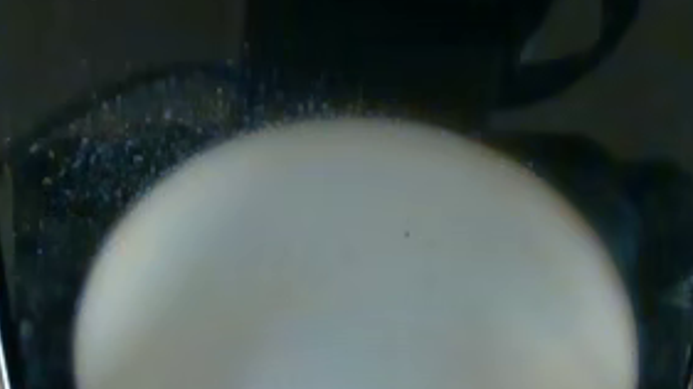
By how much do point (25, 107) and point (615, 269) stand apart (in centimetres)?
5.5

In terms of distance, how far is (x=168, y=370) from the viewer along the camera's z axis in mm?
78

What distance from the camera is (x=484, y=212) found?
7.3 cm

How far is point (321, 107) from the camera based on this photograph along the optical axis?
2.77 inches

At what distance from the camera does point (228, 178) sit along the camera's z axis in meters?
0.07

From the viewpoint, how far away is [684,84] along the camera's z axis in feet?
0.23

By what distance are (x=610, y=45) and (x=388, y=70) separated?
0.061ft

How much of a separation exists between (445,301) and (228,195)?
2.2 cm

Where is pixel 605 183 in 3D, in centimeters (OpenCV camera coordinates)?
(2.3, -0.1, 7.2)

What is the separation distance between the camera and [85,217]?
0.245 ft

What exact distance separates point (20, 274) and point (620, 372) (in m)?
0.06

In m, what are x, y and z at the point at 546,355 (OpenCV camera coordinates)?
(0.019, 0.016, 0.076)

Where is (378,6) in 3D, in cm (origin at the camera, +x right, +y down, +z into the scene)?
(0.3, -1.5, 6.8)

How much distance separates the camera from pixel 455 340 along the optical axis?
0.246ft

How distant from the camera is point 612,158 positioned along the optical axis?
0.07 metres

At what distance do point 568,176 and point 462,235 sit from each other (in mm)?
11

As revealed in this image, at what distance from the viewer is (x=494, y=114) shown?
0.07 metres
